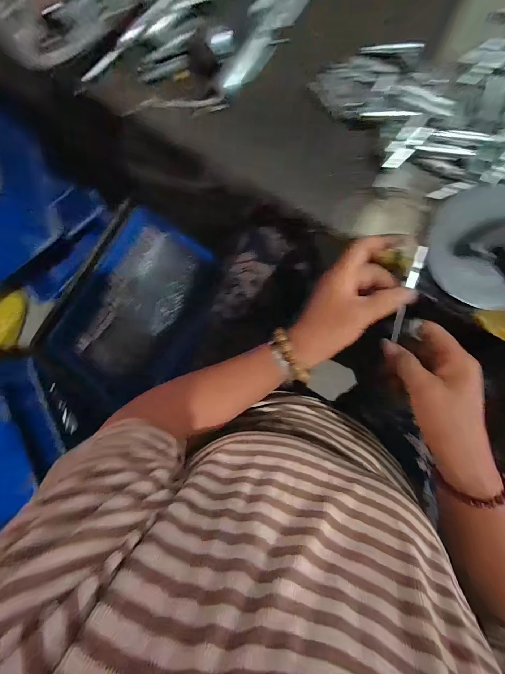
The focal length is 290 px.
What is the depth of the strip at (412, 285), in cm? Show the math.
Edge pixels: (423, 245), (391, 340)
Real size ≈ 10.4 cm
Size in the image = √((423 − 391)² + (340 − 245)²) = 100 px
Distance from the camera = focal length × real size ÷ size in the image = 290 × 10.4 ÷ 100 = 30.2 cm
